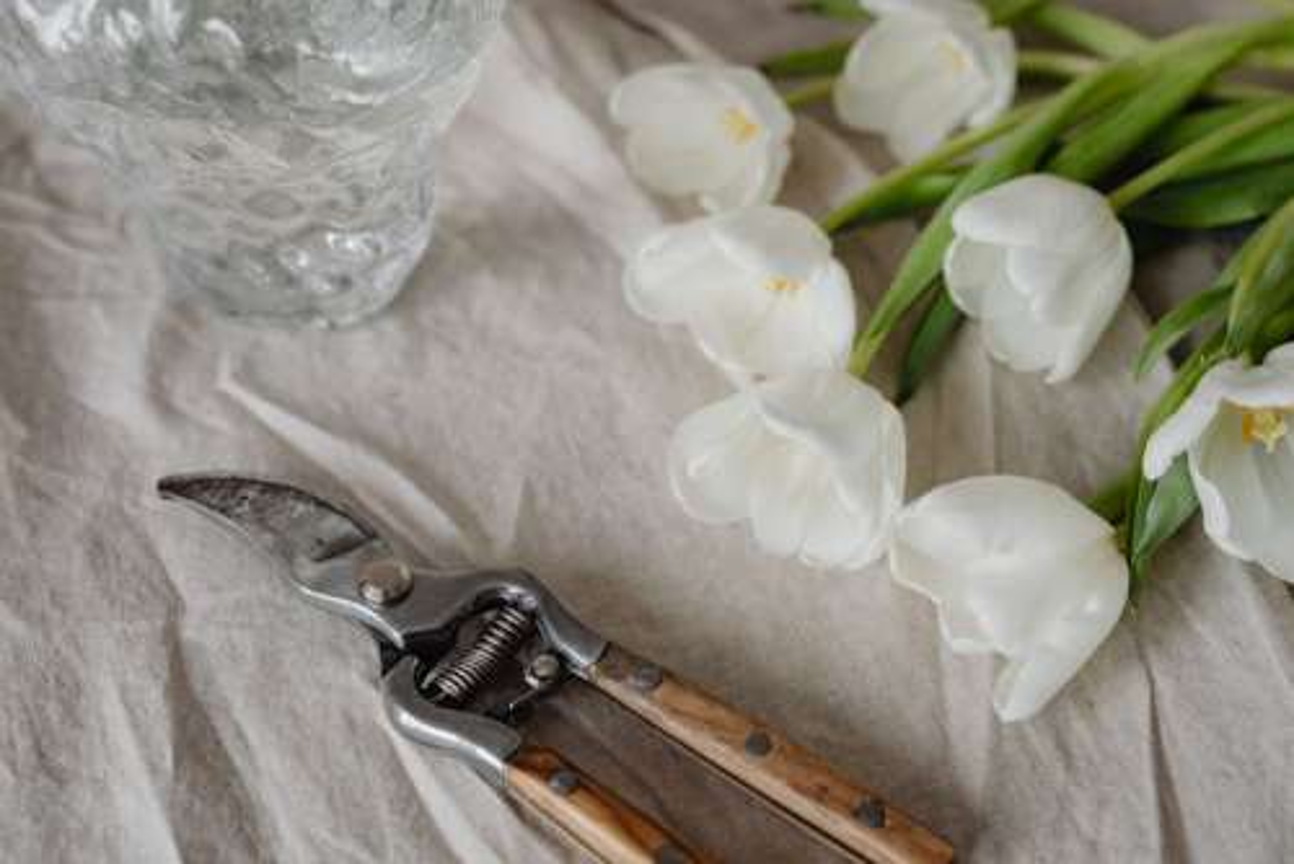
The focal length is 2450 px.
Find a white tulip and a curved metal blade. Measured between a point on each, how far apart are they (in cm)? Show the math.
White tulip: pixel (1015, 580), depth ≈ 50.5 cm
Curved metal blade: pixel (278, 521), depth ≈ 53.8 cm
Offset in the image plane ≈ 15.7 cm
Depth offset = 53.8 − 50.5 = 3.3 cm
Total distance = √(offset in the image plane² + depth offset²) = √(15.7² + 3.3²) = 16.0 cm
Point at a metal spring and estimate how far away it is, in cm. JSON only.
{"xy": [480, 658], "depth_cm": 51.4}
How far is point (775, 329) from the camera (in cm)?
57.0
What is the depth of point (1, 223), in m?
0.619
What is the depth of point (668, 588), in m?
0.549
